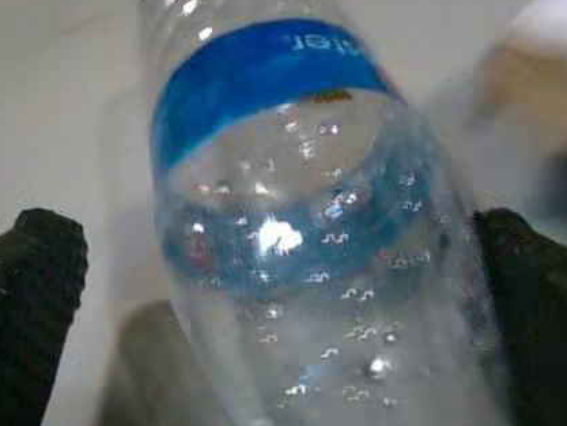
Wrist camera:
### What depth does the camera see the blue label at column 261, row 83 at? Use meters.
about 0.090 meters

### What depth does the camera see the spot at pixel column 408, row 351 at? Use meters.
about 0.078 meters

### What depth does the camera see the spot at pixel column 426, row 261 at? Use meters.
about 0.083 meters

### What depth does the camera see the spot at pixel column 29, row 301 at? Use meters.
about 0.075 meters

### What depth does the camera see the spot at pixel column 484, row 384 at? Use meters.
about 0.082 meters

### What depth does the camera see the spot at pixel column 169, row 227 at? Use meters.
about 0.088 meters

